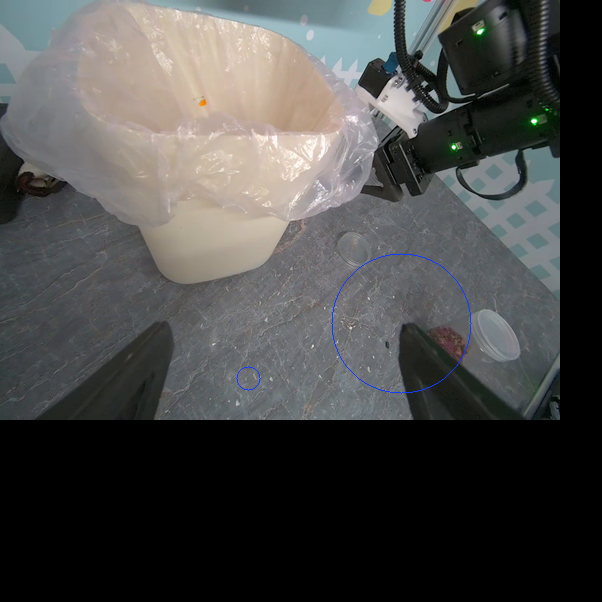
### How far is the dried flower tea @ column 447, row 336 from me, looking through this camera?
About 33.8 centimeters.

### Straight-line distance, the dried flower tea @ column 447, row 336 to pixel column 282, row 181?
Roughly 35.2 centimeters in a straight line.

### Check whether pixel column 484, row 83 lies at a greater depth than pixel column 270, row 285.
Nope.

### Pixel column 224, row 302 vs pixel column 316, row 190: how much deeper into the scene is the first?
16.7 centimeters, approximately.

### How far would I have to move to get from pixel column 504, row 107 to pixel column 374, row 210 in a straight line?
My estimate is 35.0 centimeters.

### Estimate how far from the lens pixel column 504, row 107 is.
Depth: 20.2 centimeters.

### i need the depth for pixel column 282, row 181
It's about 16.5 centimeters away.

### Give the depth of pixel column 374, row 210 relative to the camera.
Roughly 54.1 centimeters.

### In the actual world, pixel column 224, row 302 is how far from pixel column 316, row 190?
They're about 24.3 centimeters apart.

